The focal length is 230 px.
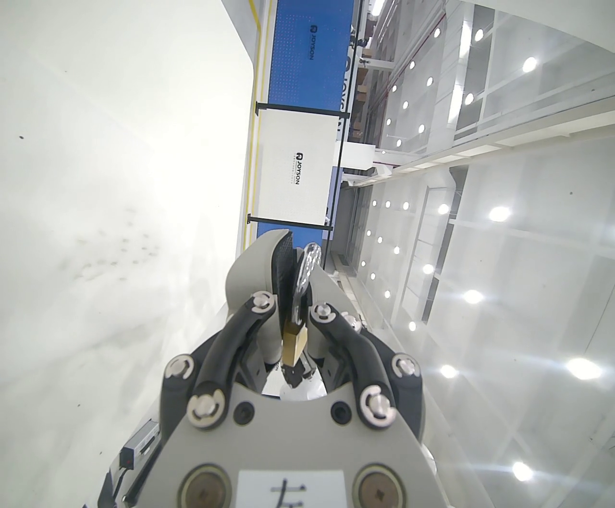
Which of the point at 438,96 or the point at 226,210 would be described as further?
the point at 438,96

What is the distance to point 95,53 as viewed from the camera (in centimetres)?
15.4

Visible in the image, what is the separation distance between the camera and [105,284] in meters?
0.210

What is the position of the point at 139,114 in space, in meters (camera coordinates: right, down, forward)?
(-0.156, -0.136, 0.214)

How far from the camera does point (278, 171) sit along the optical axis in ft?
9.800

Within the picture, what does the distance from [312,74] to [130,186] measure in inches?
123.60

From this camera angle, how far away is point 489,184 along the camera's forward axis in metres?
7.517

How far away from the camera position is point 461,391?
303.94 inches

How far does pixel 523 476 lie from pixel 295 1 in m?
11.556

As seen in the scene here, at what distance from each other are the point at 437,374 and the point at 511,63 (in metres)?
10.374

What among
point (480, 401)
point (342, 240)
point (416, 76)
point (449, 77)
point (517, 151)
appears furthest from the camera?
point (342, 240)

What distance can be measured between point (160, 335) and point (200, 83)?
0.363m

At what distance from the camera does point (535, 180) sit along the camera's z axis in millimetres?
6030

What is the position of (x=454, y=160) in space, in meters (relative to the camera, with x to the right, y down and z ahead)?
(5.974, -3.601, 8.614)

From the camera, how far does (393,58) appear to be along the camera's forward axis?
36.417ft

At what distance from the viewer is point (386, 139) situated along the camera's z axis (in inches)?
464.03

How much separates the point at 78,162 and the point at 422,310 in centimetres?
1127.0

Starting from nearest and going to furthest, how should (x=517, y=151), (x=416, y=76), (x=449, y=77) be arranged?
1. (x=517, y=151)
2. (x=449, y=77)
3. (x=416, y=76)

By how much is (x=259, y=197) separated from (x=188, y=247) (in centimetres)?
288.4

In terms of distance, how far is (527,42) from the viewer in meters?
5.211

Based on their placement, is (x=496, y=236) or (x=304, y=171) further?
(x=496, y=236)

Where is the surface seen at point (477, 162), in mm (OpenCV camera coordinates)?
(6336, -3256, 7874)

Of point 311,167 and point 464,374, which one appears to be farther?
point 464,374
